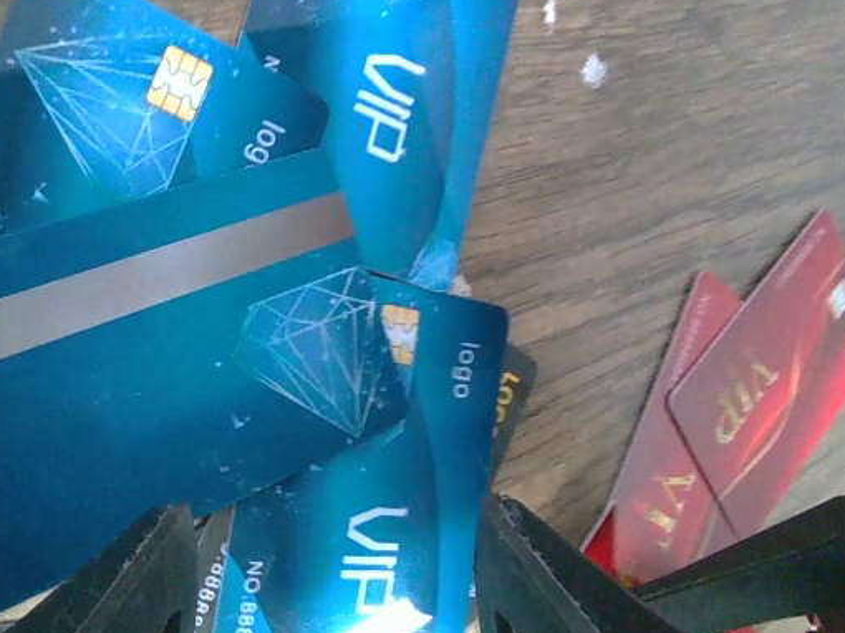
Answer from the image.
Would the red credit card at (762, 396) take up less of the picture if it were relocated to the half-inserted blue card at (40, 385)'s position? no
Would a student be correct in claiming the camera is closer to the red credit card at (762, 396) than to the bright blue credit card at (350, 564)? no
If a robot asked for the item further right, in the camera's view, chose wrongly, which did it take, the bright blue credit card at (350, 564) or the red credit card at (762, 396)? the bright blue credit card
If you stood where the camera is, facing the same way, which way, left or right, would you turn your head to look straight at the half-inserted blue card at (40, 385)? left
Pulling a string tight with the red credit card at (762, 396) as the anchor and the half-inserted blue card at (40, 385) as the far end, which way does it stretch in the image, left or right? left
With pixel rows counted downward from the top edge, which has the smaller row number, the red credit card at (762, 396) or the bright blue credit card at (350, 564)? the red credit card
